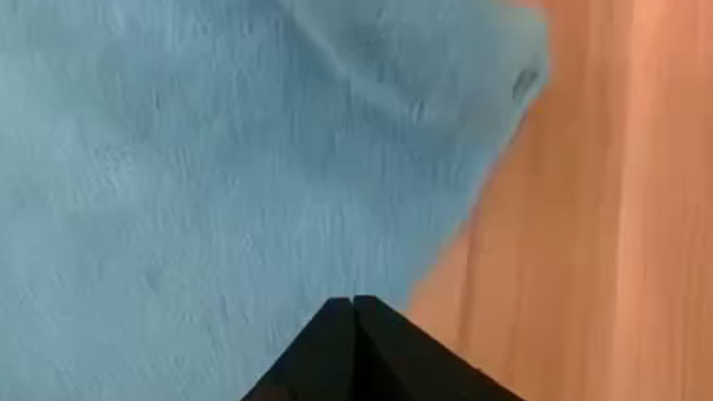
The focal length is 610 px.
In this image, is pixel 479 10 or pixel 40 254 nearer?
pixel 40 254

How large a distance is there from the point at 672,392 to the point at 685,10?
0.324 feet

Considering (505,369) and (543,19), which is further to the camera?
(543,19)

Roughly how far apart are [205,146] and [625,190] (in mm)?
100

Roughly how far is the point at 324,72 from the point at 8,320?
91 mm

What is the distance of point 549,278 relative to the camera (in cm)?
14.4

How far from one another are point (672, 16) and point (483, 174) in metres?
0.071

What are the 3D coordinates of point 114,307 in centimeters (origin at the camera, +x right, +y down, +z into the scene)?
(-5.3, 2.3, 12.9)

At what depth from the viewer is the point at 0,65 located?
143 mm

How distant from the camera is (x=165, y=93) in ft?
0.470

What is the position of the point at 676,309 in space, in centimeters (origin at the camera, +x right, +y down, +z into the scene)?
(7.1, 2.5, 14.5)

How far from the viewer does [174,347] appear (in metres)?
0.128

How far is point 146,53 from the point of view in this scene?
5.73 inches

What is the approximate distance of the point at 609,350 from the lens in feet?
0.460

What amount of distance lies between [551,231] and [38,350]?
4.67 inches

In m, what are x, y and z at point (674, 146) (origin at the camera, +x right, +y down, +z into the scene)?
(0.077, -0.013, 0.158)

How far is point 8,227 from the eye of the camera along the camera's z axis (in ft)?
0.432

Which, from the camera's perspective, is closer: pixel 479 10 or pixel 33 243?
pixel 33 243

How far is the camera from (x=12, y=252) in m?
0.130

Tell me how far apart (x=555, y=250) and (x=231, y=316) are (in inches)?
2.98

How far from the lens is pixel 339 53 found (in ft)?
0.487
